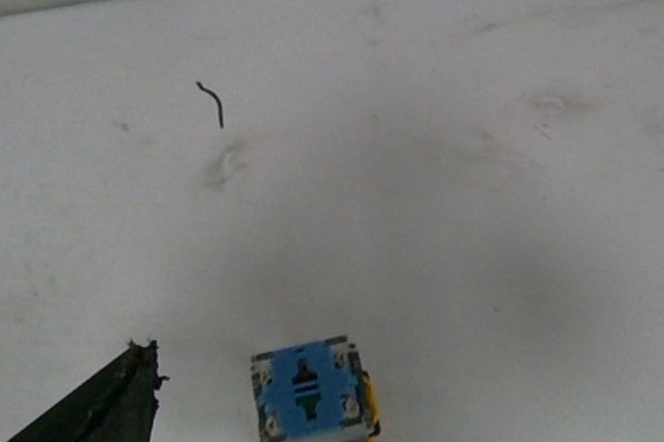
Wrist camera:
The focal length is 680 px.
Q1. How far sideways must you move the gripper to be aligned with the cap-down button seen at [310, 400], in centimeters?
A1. left by 2.6 cm

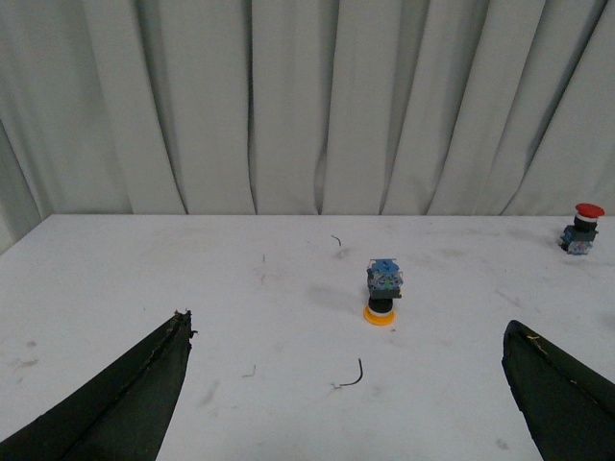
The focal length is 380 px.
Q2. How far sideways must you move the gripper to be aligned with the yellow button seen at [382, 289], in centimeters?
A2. right by 7.7 cm

